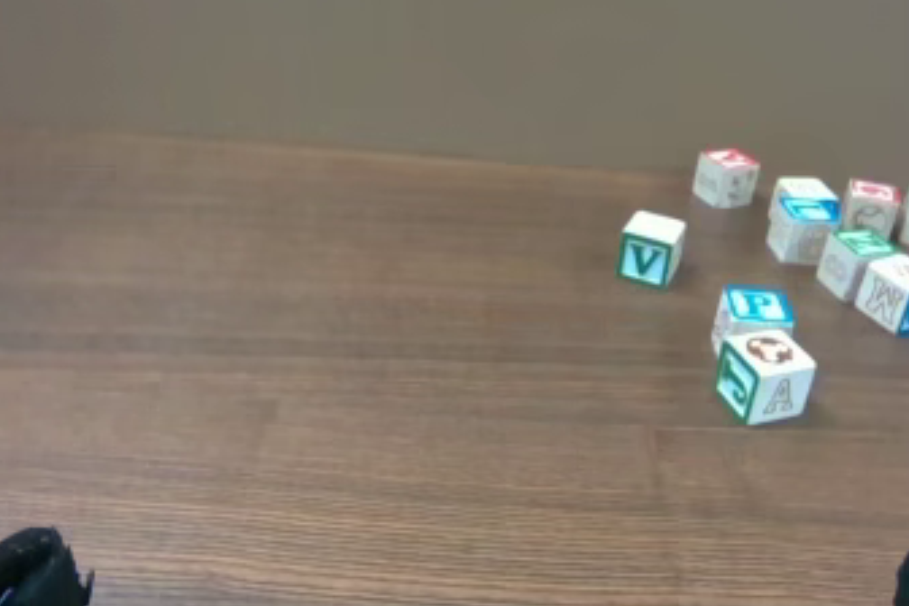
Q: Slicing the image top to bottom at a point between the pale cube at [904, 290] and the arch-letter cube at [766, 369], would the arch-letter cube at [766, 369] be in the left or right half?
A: Left.
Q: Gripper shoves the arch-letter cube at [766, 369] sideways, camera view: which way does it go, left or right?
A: Right.
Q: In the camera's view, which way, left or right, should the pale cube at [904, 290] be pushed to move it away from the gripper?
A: Right.
